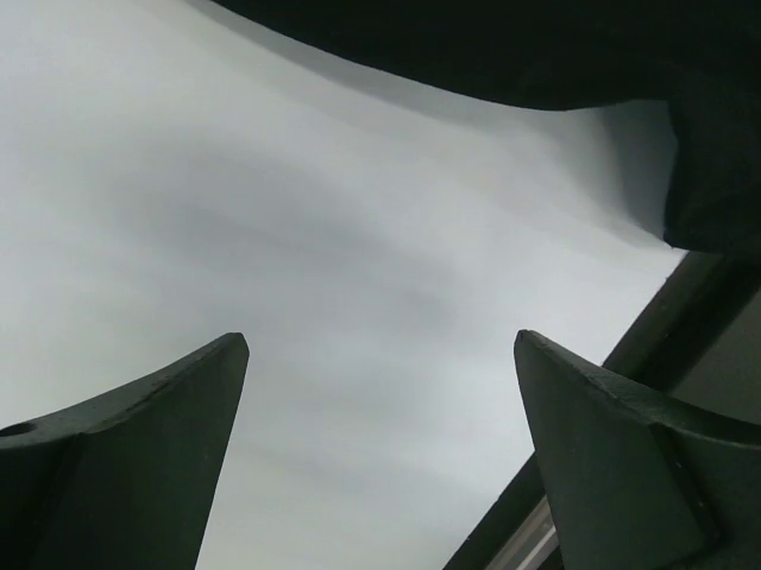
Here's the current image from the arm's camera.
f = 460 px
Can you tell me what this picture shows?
Two dark gripper fingers reach over a plain white surface, with black material draped across the top and a dark edge running along the lower right.
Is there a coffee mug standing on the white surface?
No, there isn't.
Tell me the gap between the fingertips and the black cloth located at (476, 48). A rough figure will do. Say it as you would aloud.
Eleven centimetres
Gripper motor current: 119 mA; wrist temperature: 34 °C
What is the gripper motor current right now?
119 mA
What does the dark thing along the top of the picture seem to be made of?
It looks like it is made of black fabric.
